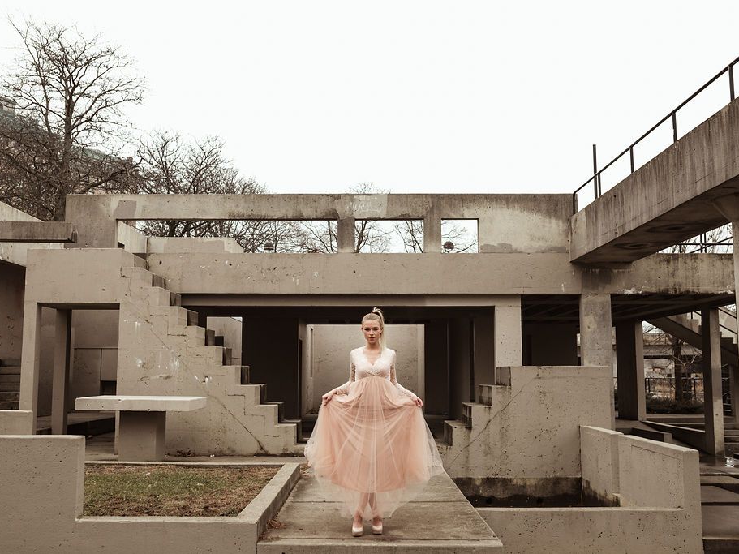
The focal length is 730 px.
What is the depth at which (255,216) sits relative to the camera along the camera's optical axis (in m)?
14.1

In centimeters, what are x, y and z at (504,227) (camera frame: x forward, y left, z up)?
(1399, -259, 95)

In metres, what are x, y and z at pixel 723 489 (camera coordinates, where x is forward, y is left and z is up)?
(12.08, -5.89, -3.54)

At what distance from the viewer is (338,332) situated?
26.2 m

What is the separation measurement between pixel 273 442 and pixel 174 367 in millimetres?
2129

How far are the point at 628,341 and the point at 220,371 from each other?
14.1 meters

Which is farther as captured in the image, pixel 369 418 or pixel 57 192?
pixel 57 192

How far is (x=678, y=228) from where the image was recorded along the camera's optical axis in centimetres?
1073

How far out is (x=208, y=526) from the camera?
19.1ft

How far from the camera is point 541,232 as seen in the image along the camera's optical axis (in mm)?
14026

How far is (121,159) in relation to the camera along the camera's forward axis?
2445 centimetres

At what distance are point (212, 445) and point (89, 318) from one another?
882 cm

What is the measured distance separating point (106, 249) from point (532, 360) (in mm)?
14355

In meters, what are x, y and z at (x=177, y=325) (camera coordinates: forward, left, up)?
(12.49, 3.30, -0.84)

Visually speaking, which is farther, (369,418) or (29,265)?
(29,265)

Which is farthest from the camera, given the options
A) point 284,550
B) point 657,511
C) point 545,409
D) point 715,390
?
point 715,390

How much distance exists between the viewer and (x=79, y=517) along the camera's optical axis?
602cm

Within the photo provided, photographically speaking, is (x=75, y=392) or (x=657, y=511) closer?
(x=657, y=511)

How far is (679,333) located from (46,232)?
53.2ft

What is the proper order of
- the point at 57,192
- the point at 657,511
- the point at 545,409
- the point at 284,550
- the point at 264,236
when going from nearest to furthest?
the point at 284,550 → the point at 657,511 → the point at 545,409 → the point at 57,192 → the point at 264,236

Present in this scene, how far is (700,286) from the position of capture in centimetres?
1403

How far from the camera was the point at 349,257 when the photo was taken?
1375 cm

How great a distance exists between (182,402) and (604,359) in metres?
7.97
